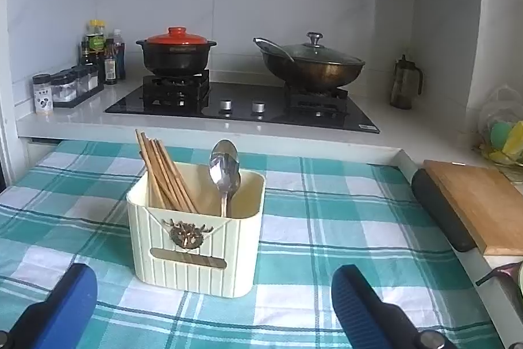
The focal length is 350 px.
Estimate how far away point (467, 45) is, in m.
0.764
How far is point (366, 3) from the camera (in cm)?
115.4
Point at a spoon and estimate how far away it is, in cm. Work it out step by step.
Location: (223, 161)
Edges: (220, 140), (228, 204)
Size in pixels = sqrt((228 - 220)^2 + (204 - 140)^2) = 64 px
Actual size ≈ 9.1 cm
Distance = focal length * actual size / size in pixels = 350 * 9.1 / 64 = 49.8 cm
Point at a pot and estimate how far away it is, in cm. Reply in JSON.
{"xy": [312, 68], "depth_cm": 91.4}
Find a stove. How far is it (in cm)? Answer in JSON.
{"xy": [197, 96], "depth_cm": 105.0}
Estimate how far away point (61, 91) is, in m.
0.986
